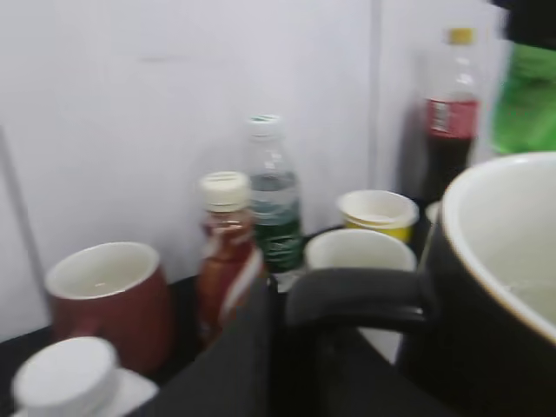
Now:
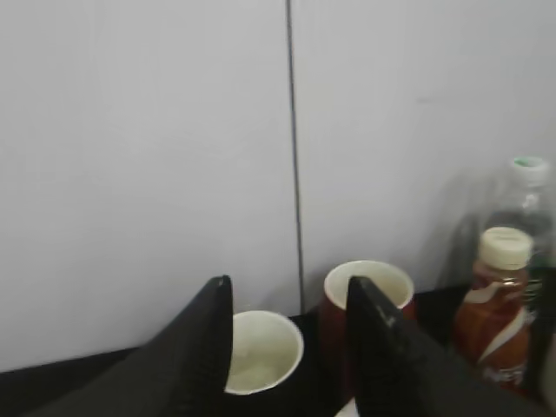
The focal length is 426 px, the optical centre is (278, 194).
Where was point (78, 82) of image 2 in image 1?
out of view
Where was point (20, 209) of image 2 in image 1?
out of view
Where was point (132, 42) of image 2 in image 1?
out of view
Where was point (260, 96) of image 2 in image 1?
[11, 89]
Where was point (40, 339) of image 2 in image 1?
out of view
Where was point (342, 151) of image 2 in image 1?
[135, 159]
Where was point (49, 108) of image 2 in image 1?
out of view
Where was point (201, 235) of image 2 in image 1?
out of view
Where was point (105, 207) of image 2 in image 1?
out of view
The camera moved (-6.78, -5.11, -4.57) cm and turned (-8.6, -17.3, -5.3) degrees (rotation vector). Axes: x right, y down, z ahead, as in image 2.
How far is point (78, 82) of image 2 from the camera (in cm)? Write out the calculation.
Match in image 1: out of view, so can't triangulate
Depth ≈ 35.1 cm
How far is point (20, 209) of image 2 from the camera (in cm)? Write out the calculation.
Match in image 1: out of view, so can't triangulate
Depth ≈ 38.5 cm
